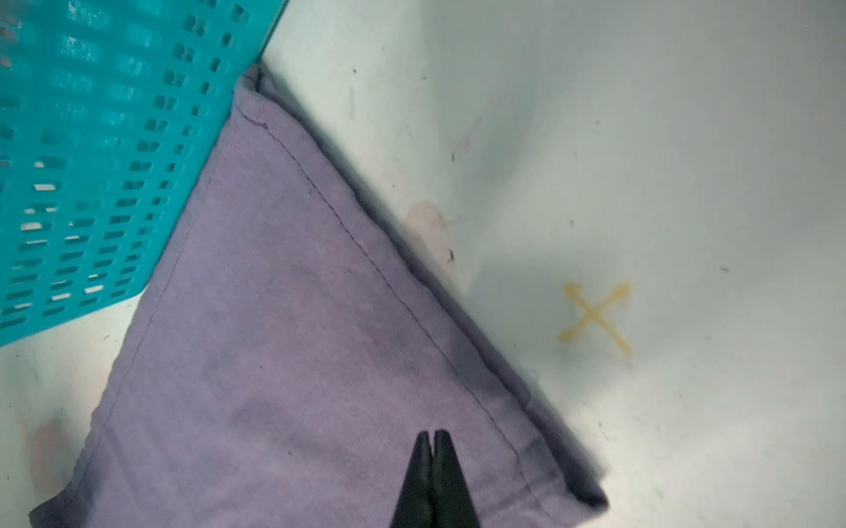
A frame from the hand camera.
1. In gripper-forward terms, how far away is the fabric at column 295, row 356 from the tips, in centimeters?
5.1 cm.
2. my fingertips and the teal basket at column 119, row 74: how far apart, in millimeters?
I estimate 162 mm.
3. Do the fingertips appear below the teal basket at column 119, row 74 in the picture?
Yes.
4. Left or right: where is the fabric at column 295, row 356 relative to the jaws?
Hmm, left.
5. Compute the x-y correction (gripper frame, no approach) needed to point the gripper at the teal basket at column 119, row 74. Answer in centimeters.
It's 11.0 cm left and 9.9 cm up in the gripper's frame.
